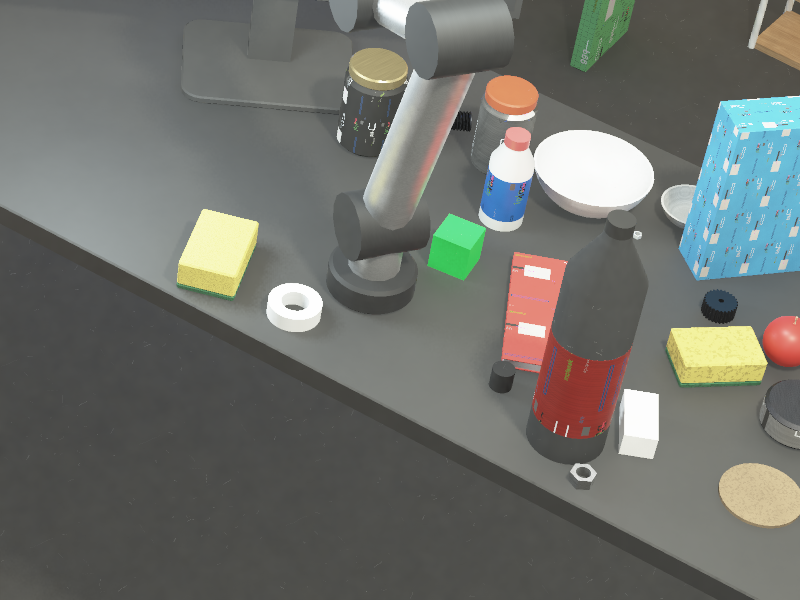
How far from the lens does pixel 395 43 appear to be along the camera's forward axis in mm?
3120

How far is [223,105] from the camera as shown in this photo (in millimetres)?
2968

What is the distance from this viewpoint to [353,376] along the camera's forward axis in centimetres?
263.1

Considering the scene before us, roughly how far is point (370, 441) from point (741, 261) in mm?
969

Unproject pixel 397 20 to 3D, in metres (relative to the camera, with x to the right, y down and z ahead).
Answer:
(-0.003, -0.288, 2.451)

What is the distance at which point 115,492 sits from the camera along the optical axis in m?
3.499

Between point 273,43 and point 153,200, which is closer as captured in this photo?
point 153,200

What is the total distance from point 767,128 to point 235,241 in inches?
24.42

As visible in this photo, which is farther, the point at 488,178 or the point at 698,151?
the point at 698,151

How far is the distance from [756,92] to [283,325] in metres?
2.046

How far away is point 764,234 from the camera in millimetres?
2819

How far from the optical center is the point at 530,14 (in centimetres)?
459.2

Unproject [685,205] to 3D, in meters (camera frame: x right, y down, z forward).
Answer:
(0.353, -0.117, 2.939)

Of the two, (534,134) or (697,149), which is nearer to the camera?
(534,134)

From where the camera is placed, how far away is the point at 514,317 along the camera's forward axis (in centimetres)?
272.4

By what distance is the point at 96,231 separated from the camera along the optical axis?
2.754m

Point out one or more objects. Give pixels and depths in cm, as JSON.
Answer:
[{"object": "cylinder", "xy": [502, 376], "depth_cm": 262.7}, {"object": "jar", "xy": [502, 115], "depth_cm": 287.0}]

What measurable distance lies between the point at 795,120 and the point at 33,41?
970 millimetres
